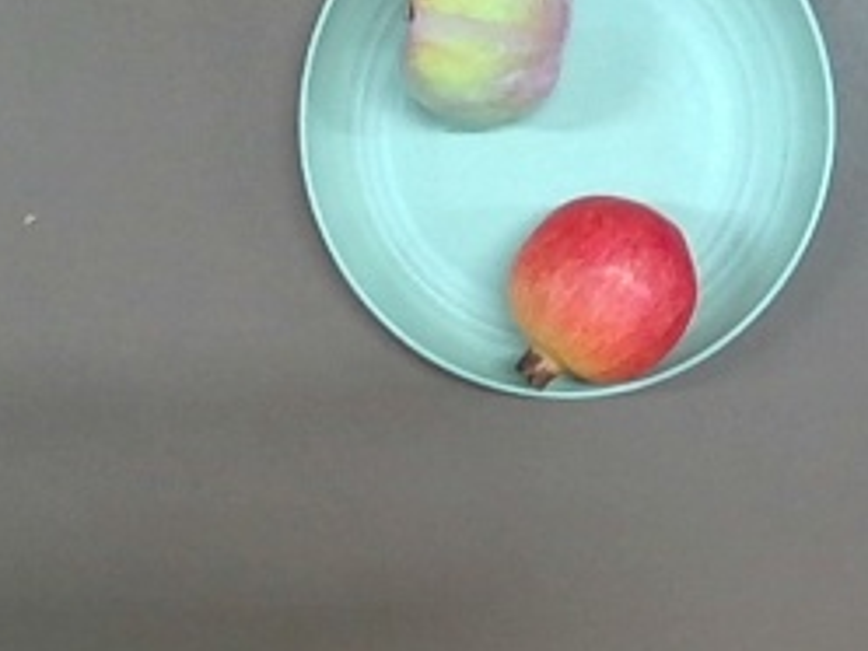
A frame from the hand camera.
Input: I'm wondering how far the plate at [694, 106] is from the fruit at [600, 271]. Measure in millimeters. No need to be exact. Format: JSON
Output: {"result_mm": 99}
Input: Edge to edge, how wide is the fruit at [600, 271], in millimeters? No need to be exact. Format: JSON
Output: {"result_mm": 74}
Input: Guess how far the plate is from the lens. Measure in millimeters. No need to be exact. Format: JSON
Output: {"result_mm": 583}
